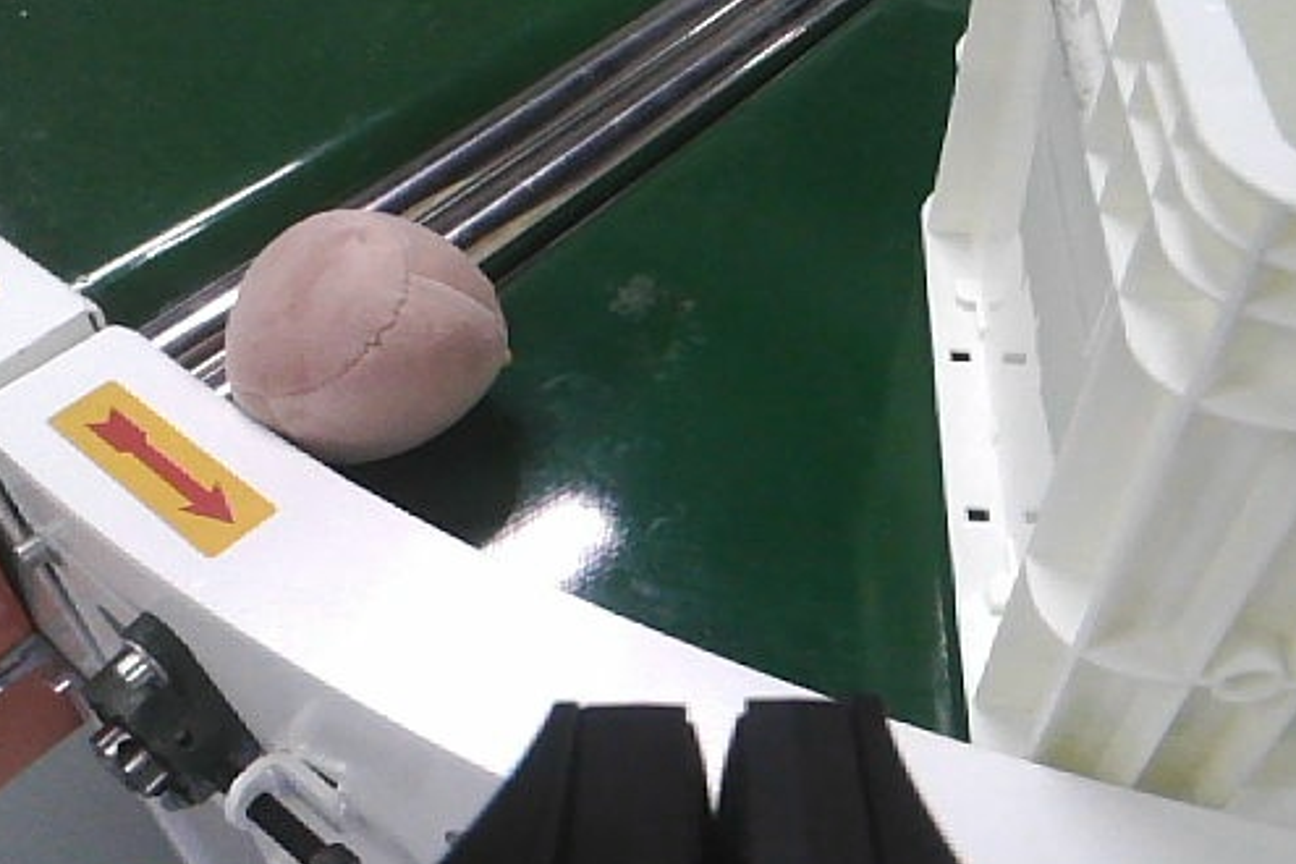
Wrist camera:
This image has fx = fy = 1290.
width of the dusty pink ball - 3.2 inches
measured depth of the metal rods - 23.9 inches
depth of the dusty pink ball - 15.6 inches
